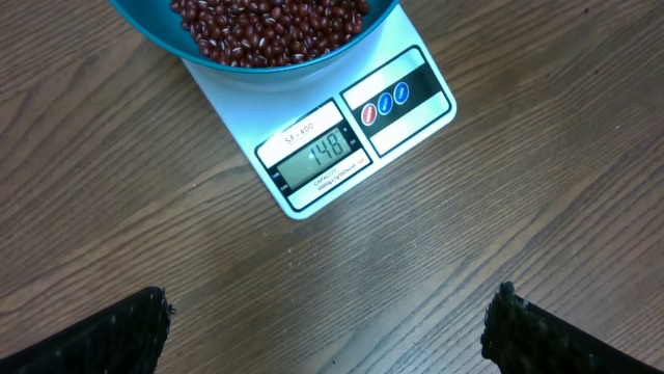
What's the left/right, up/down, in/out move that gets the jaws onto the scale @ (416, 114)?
right: 6.2 centimetres, up: 1.1 centimetres and forward: 18.0 centimetres
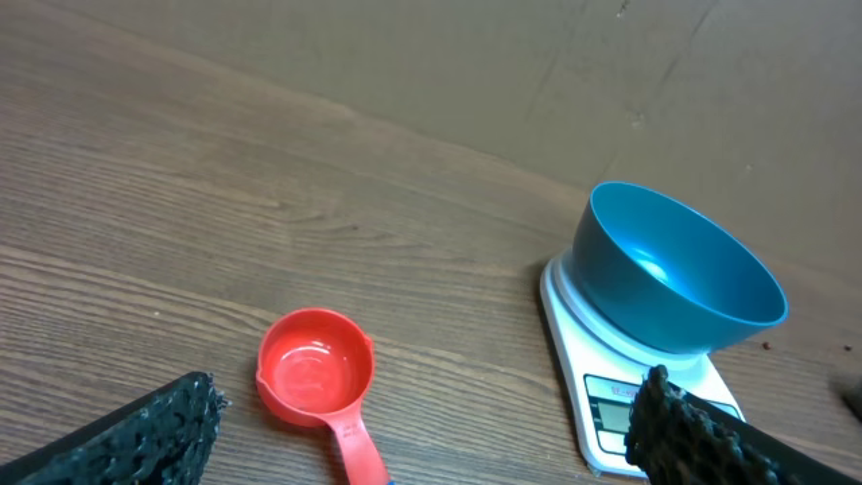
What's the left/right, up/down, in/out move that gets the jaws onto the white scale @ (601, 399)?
right: 12.0 centimetres, down: 16.3 centimetres and forward: 15.8 centimetres
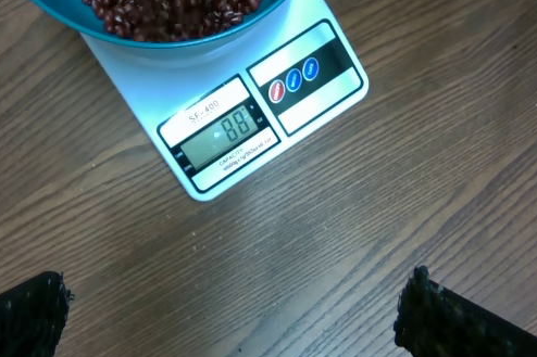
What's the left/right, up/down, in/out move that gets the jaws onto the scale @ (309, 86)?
right: 5.0 centimetres, up: 1.5 centimetres and forward: 17.8 centimetres
